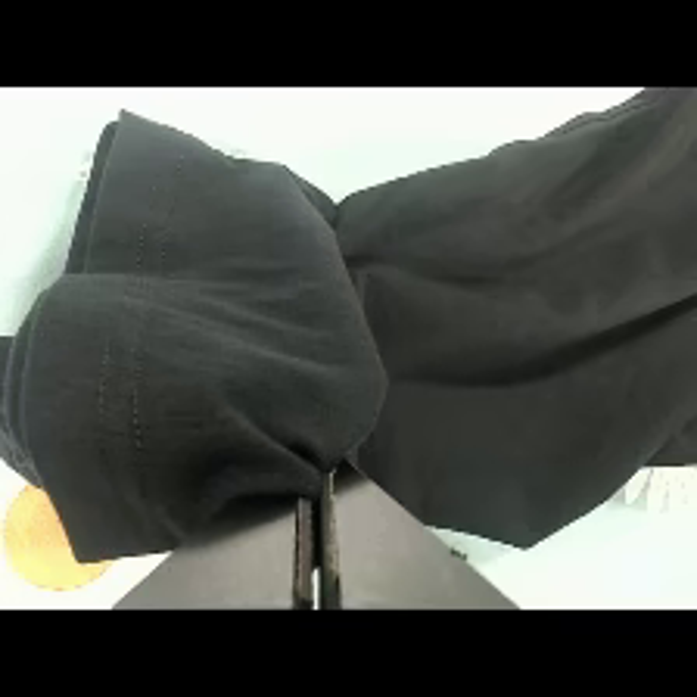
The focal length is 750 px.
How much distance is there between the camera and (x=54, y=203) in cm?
23.1

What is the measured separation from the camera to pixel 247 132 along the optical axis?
265 millimetres

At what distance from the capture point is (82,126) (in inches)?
9.25

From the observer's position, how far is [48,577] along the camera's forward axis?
224 mm

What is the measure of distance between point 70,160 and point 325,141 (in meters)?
0.096

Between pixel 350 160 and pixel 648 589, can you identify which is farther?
pixel 648 589

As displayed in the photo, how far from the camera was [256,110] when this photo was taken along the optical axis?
0.877 feet

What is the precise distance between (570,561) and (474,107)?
213 millimetres

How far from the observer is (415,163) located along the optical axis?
0.305m

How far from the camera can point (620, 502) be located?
373 millimetres

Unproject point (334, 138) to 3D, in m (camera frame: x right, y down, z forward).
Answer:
(0.004, -0.085, 0.285)

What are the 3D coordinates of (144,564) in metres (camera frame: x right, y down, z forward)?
(-0.058, 0.066, 0.242)

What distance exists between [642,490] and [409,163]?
211mm

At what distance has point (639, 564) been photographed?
380 millimetres

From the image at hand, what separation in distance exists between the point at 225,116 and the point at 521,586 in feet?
0.775

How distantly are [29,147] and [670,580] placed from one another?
367 millimetres

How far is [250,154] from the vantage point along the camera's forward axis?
0.266 metres

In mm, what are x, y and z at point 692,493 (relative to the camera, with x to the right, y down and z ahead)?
(197, 71, 401)

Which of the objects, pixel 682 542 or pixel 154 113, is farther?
pixel 682 542
